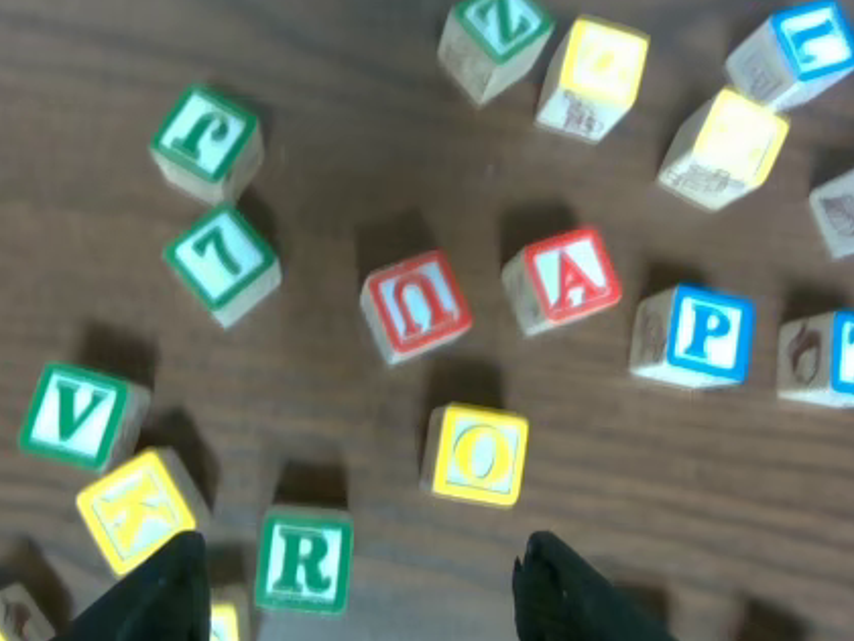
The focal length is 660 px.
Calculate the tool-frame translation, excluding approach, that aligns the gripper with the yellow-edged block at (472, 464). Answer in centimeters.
You'd move 3.9 cm to the right and 6.6 cm down.
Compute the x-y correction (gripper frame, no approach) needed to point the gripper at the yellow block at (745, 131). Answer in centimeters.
In gripper coordinates, pointing the fingers straight at the yellow block at (745, 131) calls for a shift of 14.8 cm to the right and 3.2 cm up.
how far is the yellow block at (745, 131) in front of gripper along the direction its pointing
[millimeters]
About 188 mm.
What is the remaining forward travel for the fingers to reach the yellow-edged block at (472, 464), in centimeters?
11.2 cm forward.
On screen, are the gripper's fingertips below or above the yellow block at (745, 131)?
The gripper's fingertips appear below the yellow block at (745, 131) in the photo.
